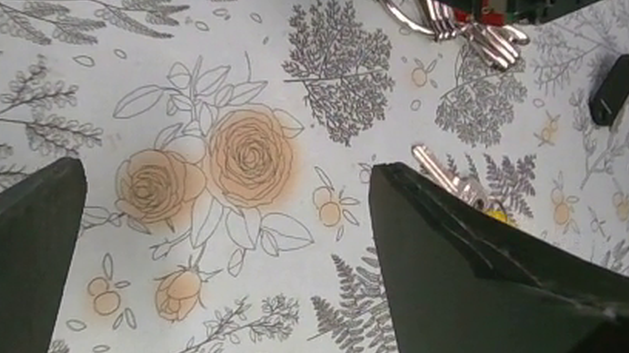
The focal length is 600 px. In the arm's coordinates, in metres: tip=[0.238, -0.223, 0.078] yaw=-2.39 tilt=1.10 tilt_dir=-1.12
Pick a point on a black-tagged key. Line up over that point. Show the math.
Black-tagged key: pixel (622, 85)
Where the gripper would land: (127, 180)
Offset right in the picture ≈ 0.295 m
Offset up in the picture ≈ 0.056 m
Picture right, in the arm's axes = (cos(yaw), sin(yaw)) = (cos(-2.39), sin(-2.39)) = (-0.731, -0.683)
Picture up, in the arm's axes = (-sin(yaw), cos(yaw)) = (0.683, -0.731)
Move = offset right × picture right + offset up × picture up = 0.295 × (-0.731, -0.683) + 0.056 × (0.683, -0.731) = (-0.177, -0.242) m
New position = tip + move = (0.238, -0.223) + (-0.177, -0.242) = (0.061, -0.465) m
Distance to move = √((-0.177)² + (-0.242)²) = 0.300 m
Lined up to begin with (within 0.02 m)? 0.300 ≥ 0.02, so no
